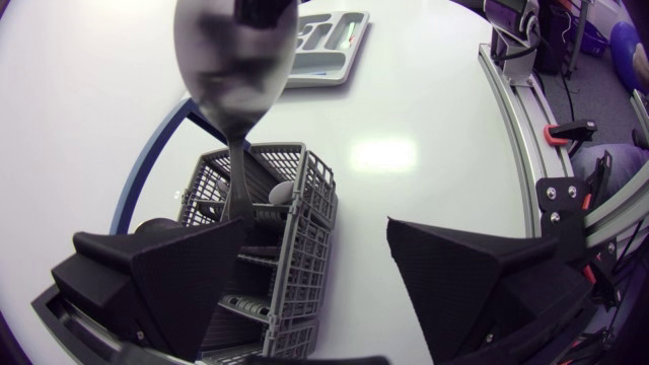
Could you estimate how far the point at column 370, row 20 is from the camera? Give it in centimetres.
The range from the camera to the point at column 370, row 20 is 50.7 cm.
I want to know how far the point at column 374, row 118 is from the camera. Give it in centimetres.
From where the picture was taken, the point at column 374, row 118 is about 34.5 cm away.
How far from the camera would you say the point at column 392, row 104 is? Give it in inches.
The z-distance from the camera to the point at column 392, row 104 is 13.6 in.
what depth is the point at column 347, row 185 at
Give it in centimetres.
The distance from the camera to the point at column 347, row 185 is 30.6 cm.
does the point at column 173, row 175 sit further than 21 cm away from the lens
Yes.
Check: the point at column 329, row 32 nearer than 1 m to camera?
Yes.
